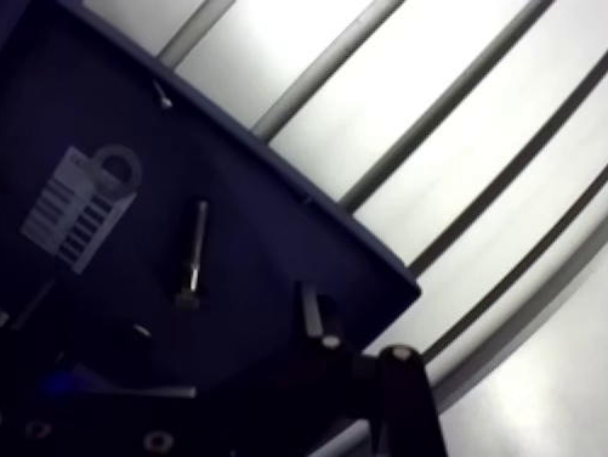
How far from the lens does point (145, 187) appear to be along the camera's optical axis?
186 mm

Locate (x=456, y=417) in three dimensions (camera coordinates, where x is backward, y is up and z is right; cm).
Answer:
(-25.7, -11.4, 9.5)

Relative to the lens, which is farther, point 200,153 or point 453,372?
point 453,372

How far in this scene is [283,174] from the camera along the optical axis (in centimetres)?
17.2

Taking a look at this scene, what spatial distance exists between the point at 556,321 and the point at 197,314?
20.1 centimetres

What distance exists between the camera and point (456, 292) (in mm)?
234

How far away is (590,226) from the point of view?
0.232 metres

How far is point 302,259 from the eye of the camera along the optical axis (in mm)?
207

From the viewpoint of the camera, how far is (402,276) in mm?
197

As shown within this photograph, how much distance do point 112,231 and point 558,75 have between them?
0.730 feet

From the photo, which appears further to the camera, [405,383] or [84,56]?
[84,56]

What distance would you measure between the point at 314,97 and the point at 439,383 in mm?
180

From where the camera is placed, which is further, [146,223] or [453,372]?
[453,372]

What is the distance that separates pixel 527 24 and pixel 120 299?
0.762 ft

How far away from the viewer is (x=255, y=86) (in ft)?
0.597

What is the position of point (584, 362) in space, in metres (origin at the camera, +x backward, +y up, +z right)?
(-0.257, -0.086, 0.187)

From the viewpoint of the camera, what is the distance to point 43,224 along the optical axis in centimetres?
18.4
